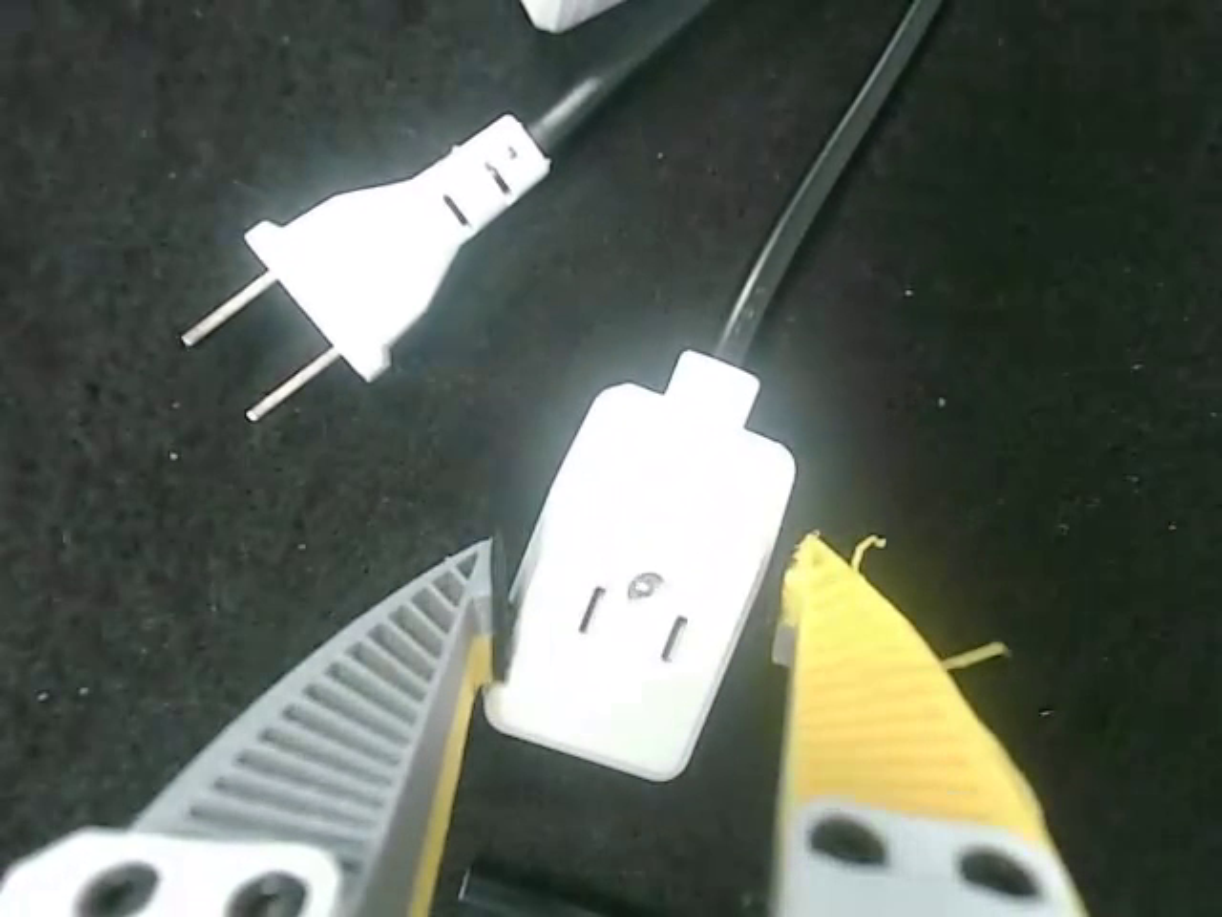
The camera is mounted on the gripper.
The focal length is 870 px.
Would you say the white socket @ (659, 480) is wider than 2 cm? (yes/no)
yes
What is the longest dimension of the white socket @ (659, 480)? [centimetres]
Best guess, 5.9 cm.
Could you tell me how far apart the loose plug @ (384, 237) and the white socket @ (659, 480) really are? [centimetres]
Straight line: 5.0 cm.
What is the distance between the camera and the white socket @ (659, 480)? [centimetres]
About 12.0 cm from the camera.
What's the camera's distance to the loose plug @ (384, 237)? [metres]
Estimated at 0.118 m.
